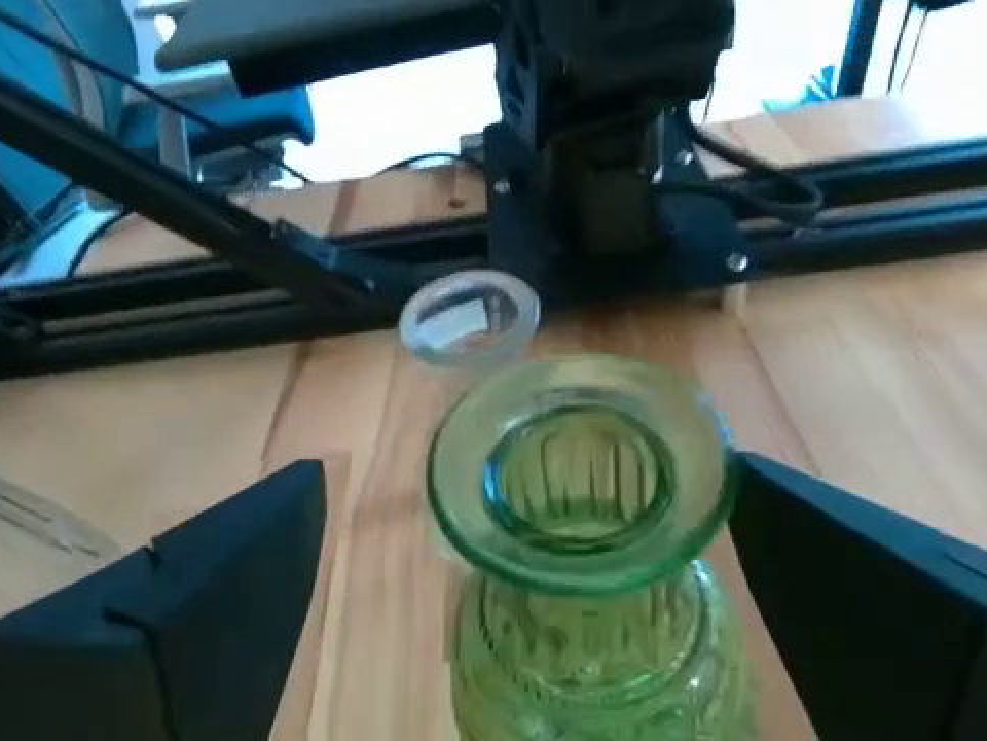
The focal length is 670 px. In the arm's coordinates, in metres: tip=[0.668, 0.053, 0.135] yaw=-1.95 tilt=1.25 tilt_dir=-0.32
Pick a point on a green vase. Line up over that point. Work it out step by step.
Green vase: at (576, 478)
Where the gripper would land: (528, 484)
Error right in the picture ≈ 0.008 m
Error up in the picture ≈ -0.003 m
Picture right, in the arm's axes = (cos(yaw), sin(yaw)) = (cos(-1.95), sin(-1.95)) = (-0.370, -0.929)
Picture up, in the arm's axes = (-sin(yaw), cos(yaw)) = (0.929, -0.370)
Move = error right * picture right + error up * picture up = 0.008 * (-0.370, -0.929) + (-0.003) * (0.929, -0.370) = (-0.006, -0.006) m
Goal = tip + move = (0.668, 0.053) + (-0.006, -0.006) = (0.662, 0.047) m
Distance to move = sqrt((-0.006)^2 + (-0.006)^2) = 0.008 m
Already lined up (within 0.02 m)? 0.008 < 0.02, so yes
